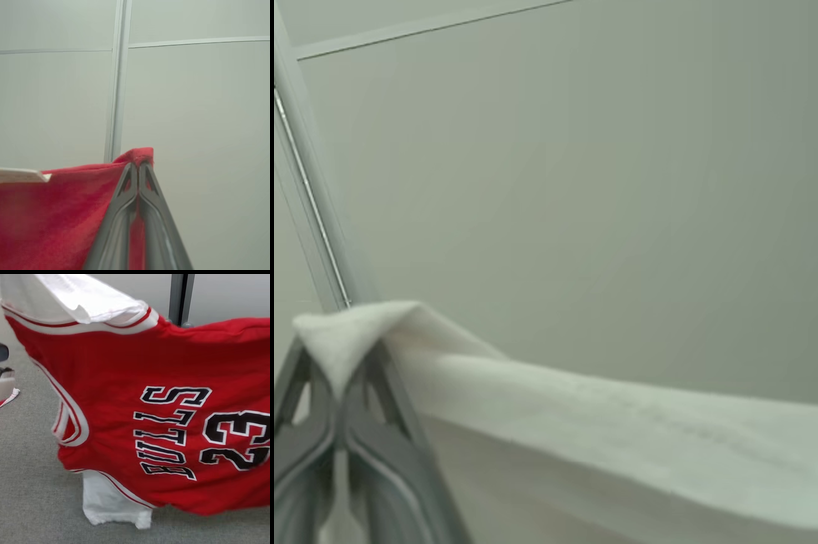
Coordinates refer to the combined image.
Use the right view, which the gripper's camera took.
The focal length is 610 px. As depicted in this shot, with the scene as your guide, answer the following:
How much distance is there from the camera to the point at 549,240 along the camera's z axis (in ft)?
2.867

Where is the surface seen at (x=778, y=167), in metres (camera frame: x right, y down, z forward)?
(0.347, -0.160, 1.108)

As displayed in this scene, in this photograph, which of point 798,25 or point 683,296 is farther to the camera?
point 798,25

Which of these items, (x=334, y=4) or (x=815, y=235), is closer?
(x=334, y=4)

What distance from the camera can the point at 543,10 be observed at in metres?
0.964

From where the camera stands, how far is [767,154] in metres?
1.105

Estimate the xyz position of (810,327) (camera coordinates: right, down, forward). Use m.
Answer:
(0.377, 0.085, 1.059)

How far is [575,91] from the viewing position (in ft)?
3.131

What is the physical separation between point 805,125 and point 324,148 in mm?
801

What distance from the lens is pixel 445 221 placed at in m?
0.804

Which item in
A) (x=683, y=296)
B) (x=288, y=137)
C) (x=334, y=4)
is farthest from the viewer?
(x=683, y=296)

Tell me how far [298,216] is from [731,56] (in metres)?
0.766

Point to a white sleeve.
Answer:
(676, 470)

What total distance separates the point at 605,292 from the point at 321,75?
1.571 feet

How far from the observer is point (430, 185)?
805mm

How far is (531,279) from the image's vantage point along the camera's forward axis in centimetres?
84.7

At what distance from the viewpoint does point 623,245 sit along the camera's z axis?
0.931 meters

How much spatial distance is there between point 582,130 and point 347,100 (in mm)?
346
